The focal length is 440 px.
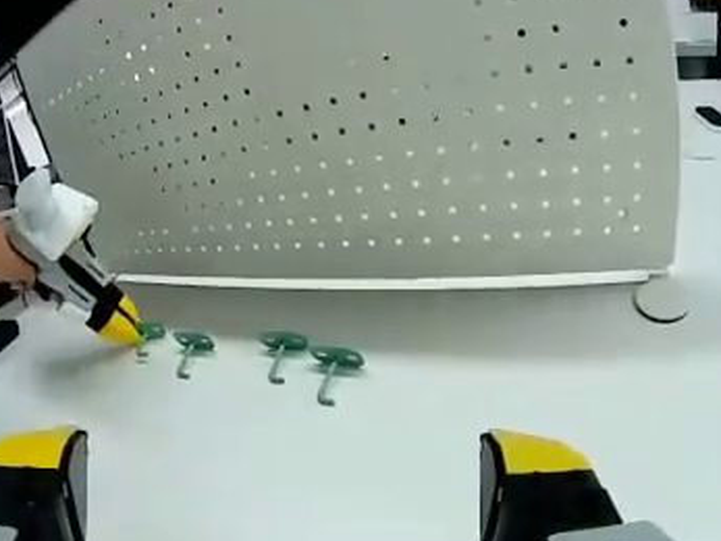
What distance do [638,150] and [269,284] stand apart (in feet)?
1.251

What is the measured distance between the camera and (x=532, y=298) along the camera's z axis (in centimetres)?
35.0

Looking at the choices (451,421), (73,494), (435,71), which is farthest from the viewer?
(435,71)

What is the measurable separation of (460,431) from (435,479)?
1.46 inches

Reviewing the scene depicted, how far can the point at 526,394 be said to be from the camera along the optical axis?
0.883ft

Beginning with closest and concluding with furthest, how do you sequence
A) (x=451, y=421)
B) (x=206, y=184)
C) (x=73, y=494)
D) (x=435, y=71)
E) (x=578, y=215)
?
(x=73, y=494), (x=451, y=421), (x=435, y=71), (x=578, y=215), (x=206, y=184)

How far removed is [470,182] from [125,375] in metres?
0.360

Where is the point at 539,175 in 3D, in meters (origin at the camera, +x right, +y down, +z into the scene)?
(0.139, -0.068, 0.311)

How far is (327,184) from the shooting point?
37.7cm

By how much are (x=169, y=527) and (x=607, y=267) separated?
37.5cm

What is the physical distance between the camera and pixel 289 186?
1.286ft

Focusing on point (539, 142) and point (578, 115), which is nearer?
point (578, 115)

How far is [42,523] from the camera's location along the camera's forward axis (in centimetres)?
5.8

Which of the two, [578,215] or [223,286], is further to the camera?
[223,286]

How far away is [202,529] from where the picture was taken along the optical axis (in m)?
0.222

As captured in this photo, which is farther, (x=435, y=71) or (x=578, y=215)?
(x=578, y=215)

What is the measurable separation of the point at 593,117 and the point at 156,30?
387 millimetres

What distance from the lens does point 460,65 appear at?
28.5 cm

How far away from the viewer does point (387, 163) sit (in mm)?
348

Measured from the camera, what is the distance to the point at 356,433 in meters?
0.276

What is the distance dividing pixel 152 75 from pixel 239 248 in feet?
0.675

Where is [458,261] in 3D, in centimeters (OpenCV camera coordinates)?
(8.5, -0.7, 37.6)

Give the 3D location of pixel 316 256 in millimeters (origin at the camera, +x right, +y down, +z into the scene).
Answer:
(-42, -13, 428)
